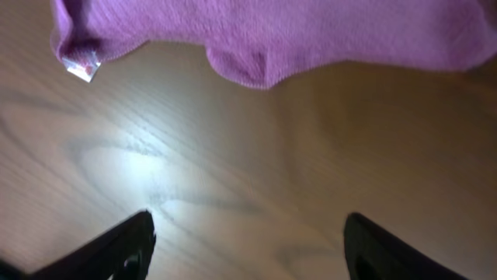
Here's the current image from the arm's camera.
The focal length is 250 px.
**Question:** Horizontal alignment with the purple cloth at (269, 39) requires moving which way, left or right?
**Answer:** right

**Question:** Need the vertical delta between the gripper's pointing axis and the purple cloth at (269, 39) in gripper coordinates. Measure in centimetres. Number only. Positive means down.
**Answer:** -6.0

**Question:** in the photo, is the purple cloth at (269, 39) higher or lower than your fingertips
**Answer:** higher

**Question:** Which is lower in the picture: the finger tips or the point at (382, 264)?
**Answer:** the point at (382, 264)

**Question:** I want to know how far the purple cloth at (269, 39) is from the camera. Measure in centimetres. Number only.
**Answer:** 20.3

